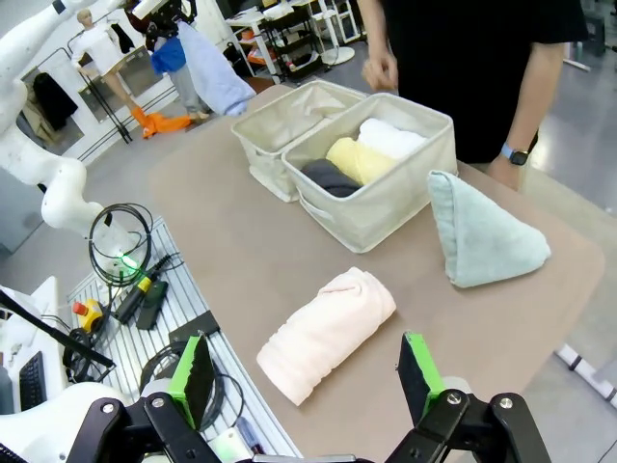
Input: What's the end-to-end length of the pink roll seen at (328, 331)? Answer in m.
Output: 0.215 m
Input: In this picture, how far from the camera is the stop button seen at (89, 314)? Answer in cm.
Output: 88.7 cm
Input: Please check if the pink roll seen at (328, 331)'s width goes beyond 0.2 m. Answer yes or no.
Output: No
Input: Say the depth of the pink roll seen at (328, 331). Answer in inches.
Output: 18.6 in
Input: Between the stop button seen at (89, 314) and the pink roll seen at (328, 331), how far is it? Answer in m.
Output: 0.807 m
